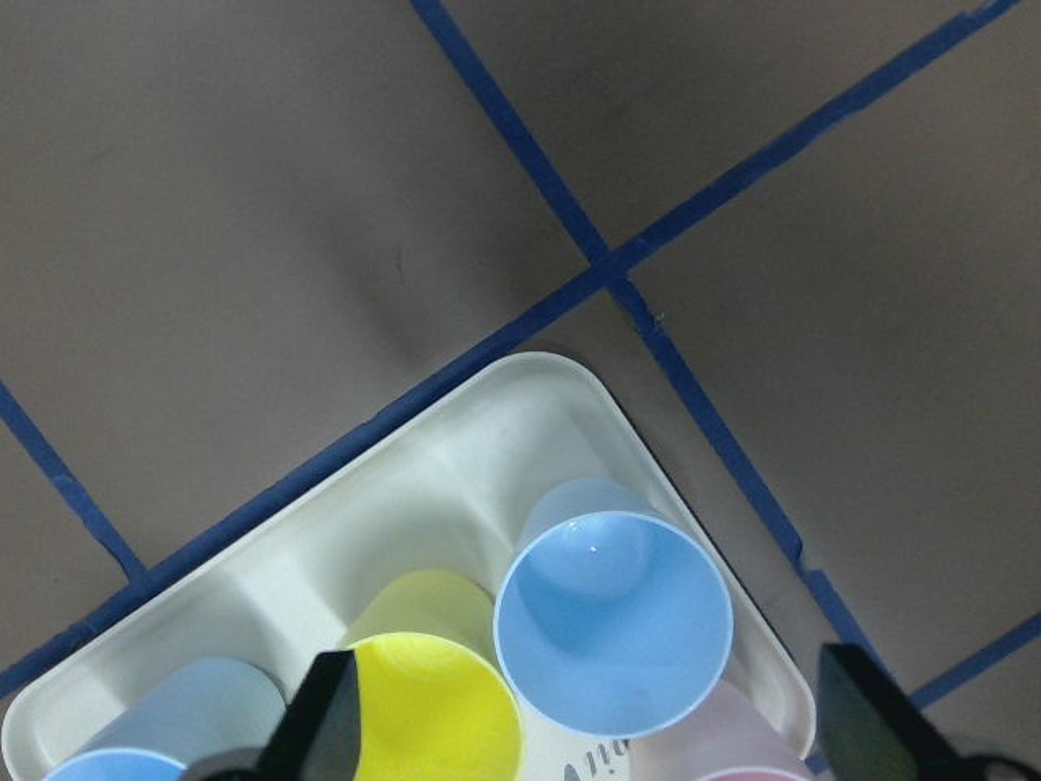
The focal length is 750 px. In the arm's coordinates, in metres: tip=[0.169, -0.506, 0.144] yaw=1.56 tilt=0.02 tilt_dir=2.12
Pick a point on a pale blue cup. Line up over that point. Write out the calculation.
Pale blue cup: pixel (612, 606)
Spot straight below the gripper: (555, 513)
Offset right in the picture ≈ 0.025 m
Offset up in the picture ≈ -0.048 m
Picture right, in the arm's axes = (cos(yaw), sin(yaw)) = (cos(1.56), sin(1.56)) = (0.011, 1.000)
Picture up, in the arm's axes = (-sin(yaw), cos(yaw)) = (-1.000, 0.011)
Move = offset right × picture right + offset up × picture up = 0.025 × (0.011, 1.000) + (-0.048) × (-1.000, 0.011) = (0.048, 0.024) m
Goal = tip + move = (0.169, -0.506) + (0.048, 0.024) = (0.217, -0.482) m
Distance to move = √(0.048² + 0.024²) = 0.054 m
Lined up to begin with (within 0.02 m)? 0.054 ≥ 0.02, so no
